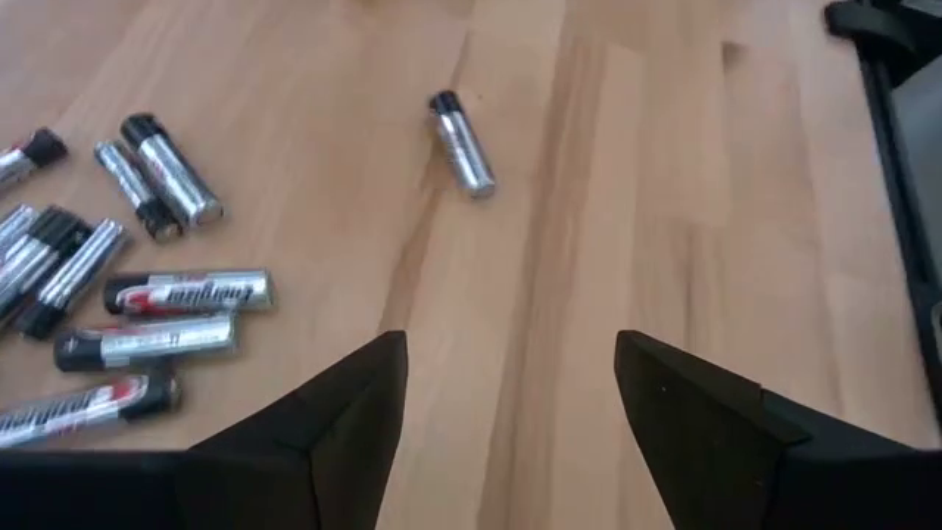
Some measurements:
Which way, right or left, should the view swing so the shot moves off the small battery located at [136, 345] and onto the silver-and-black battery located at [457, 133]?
right
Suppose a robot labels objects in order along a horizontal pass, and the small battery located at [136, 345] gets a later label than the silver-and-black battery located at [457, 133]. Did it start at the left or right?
right
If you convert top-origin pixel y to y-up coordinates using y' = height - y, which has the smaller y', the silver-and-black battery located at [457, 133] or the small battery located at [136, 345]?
the small battery
